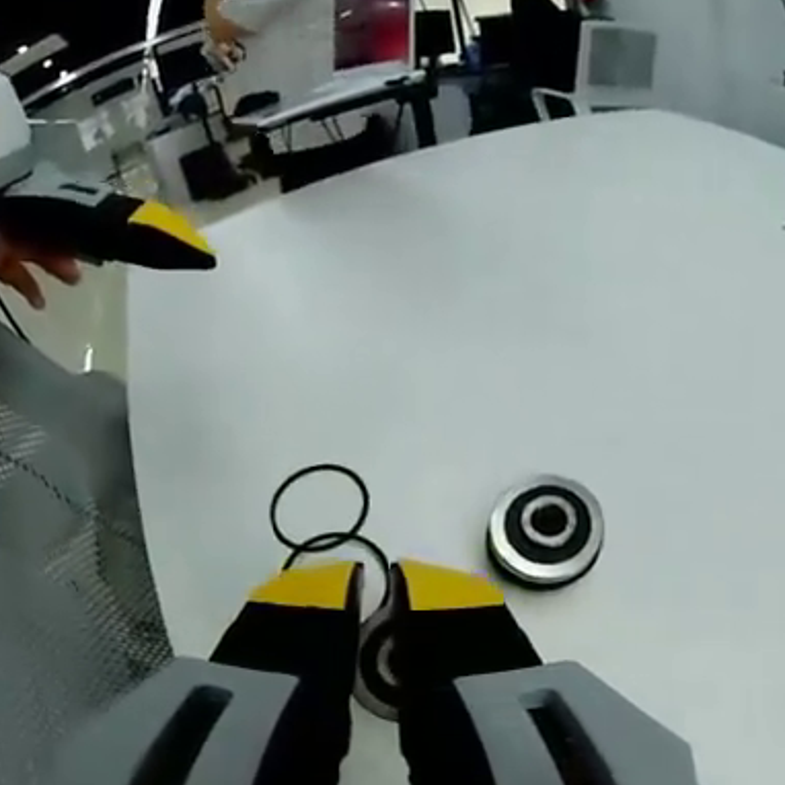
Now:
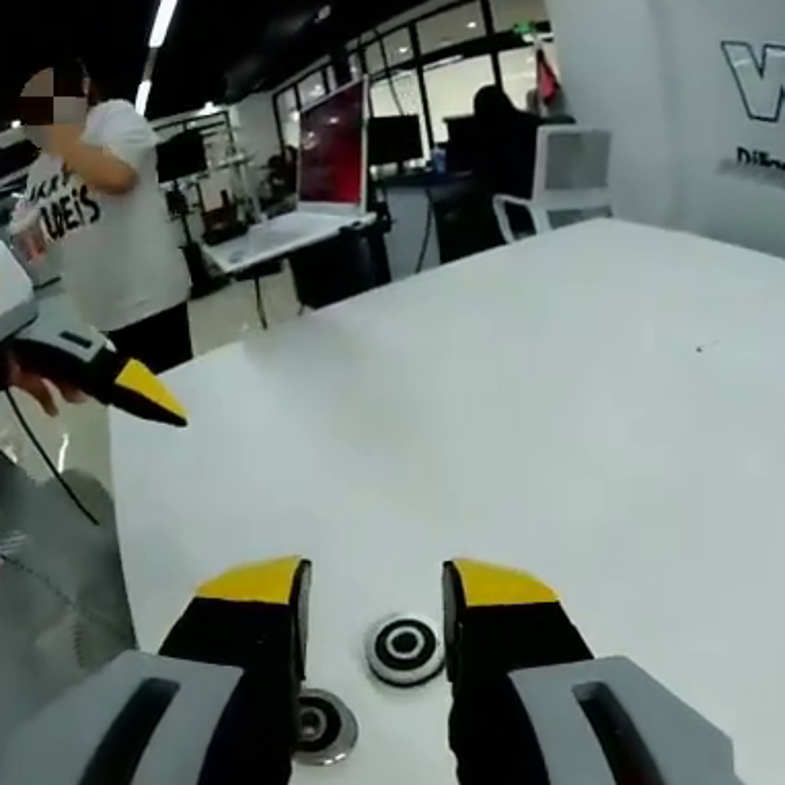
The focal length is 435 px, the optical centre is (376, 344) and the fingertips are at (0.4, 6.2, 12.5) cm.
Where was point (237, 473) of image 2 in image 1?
[275, 326]
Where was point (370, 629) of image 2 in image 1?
[489, 507]
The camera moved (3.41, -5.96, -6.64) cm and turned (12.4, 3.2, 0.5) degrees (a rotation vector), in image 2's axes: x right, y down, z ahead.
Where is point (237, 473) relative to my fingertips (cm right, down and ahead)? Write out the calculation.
Match in image 1: (275, 326)
Lens distortion: too large to triangulate
Depth by eye ≈ 34.9 cm
Right of the camera ≈ -12.0 cm
Down from the camera ≈ 11.1 cm
From the fingertips = (right, down, depth) - fingertips = (-12.0, 11.1, 34.9) - (0.4, 6.2, 12.5) = (-12.4, 4.9, 22.4) cm
Would closing now pinch that exact spot? no
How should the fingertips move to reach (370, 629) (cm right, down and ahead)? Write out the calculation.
Match in image 1: (489, 507)
Lens distortion: significant, but it mostly cancels in the depth
With the camera's turn undone = (489, 507) rotated by (-12.4, -3.2, -0.5) degrees = (477, 621)
Shift in x = 477 - 370 = 107 px
Pixels from centre = 477 - 376 = 101 px
Depth = (focal length × move right - pixels from centre × move ahead) / shift = (435 × 3.41 - 101 × (-6.64)) / 107 = (1483.35 - (-670.64)) / 107 = 2153.99 / 107 = 20.1 cm
Right of the camera ≈ -0.3 cm
Down from the camera ≈ 15.6 cm
From the fingertips = (right, down, depth) - fingertips = (-0.3, 15.6, 20.1) - (0.4, 6.2, 12.5) = (-0.7, 9.4, 7.6) cm
Would closing now pinch that exact spot? no
